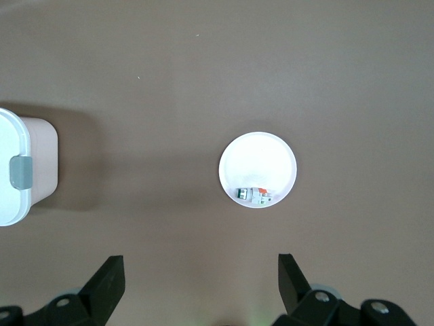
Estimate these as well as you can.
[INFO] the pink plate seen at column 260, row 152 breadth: 18.6 centimeters
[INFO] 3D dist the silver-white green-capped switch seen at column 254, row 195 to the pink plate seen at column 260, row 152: 10.2 centimeters
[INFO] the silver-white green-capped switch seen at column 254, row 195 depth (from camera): 61.7 centimeters
